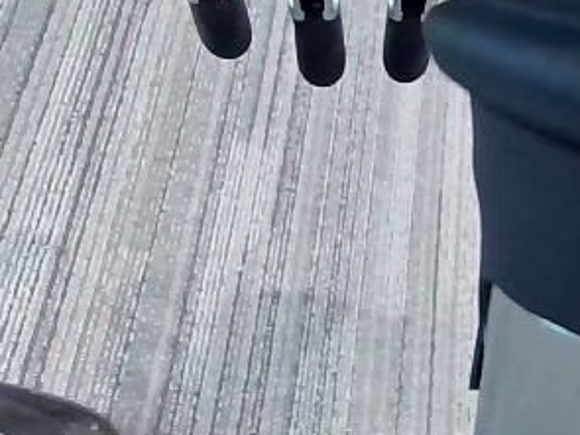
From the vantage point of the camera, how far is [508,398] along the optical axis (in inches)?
3.14

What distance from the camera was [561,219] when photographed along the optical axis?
63mm

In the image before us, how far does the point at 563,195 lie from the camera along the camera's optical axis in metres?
0.062

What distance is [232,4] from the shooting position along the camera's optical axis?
0.518 ft

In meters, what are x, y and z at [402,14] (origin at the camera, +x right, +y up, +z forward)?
(0.029, 0.055, 0.155)

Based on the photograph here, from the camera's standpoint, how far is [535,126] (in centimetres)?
6.0

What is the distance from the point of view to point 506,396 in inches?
3.16

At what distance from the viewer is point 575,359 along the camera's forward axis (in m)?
0.069

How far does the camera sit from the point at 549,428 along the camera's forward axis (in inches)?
3.00

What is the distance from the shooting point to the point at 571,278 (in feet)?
0.216
